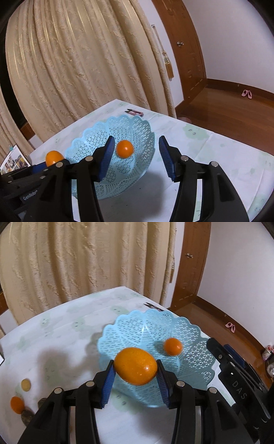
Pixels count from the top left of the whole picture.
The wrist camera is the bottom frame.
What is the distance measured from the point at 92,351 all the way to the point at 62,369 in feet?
0.283

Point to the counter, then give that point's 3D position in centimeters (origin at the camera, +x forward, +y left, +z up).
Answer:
(63,326), at (29.6, 22.7, 2.0)

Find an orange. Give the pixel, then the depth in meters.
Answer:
[136,365], 0.102 meters

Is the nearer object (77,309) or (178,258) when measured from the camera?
(77,309)

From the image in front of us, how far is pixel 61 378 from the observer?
0.608 ft

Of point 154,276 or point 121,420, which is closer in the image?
point 121,420

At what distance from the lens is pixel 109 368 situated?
9.9 centimetres

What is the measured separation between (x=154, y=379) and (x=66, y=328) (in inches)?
11.26

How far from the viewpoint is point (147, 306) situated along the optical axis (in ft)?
1.332

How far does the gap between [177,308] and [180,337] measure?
1.798 meters

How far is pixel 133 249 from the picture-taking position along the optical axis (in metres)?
0.619

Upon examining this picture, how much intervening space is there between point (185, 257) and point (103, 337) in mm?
1620

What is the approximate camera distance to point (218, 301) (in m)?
1.827

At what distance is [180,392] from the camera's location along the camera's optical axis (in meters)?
0.066

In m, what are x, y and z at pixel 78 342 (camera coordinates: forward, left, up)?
(0.261, 0.149, -0.024)

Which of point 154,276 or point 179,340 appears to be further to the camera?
point 154,276

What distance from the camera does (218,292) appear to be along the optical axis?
5.703ft

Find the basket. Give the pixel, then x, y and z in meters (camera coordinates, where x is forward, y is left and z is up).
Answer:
(196, 357), at (0.214, -0.129, -0.053)

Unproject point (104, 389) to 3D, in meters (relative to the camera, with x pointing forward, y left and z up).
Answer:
(0.073, 0.024, -0.042)

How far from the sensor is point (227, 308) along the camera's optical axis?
5.665 feet
